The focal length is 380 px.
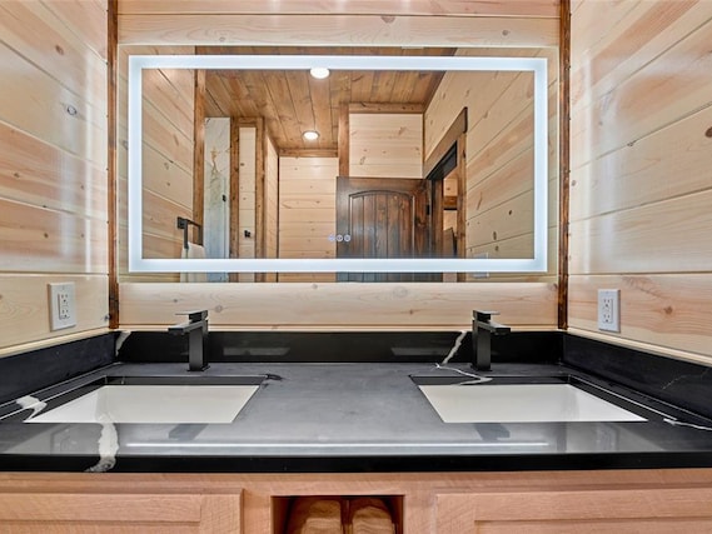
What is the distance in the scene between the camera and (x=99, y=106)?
1.15 m

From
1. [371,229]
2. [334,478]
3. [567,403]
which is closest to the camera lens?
[334,478]

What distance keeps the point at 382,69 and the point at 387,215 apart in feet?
1.63

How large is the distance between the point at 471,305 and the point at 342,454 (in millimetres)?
788

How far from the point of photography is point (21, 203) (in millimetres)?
859

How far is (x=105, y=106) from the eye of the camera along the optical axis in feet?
3.85

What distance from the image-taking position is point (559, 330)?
1269mm

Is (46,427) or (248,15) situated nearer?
(46,427)

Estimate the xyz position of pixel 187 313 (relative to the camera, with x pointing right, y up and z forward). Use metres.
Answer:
(-0.53, -0.15, 1.18)

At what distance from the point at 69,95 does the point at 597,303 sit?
1.58 metres

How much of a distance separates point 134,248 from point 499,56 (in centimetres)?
139

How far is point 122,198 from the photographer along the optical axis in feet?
4.06

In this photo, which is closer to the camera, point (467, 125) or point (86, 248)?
point (86, 248)

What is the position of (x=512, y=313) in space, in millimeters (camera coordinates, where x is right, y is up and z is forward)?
(515, -153, 1285)

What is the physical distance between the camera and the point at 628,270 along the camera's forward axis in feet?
3.26

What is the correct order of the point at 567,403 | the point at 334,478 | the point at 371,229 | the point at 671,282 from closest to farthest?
the point at 334,478
the point at 671,282
the point at 567,403
the point at 371,229

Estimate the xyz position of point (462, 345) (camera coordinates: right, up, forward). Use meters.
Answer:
(0.34, -0.25, 1.24)

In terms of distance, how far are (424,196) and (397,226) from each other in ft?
0.47

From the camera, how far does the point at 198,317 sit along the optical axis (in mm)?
1139

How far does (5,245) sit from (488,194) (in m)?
1.37

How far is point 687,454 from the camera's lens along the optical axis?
0.64 m

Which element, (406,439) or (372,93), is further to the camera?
(372,93)

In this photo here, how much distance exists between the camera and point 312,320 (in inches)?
49.4
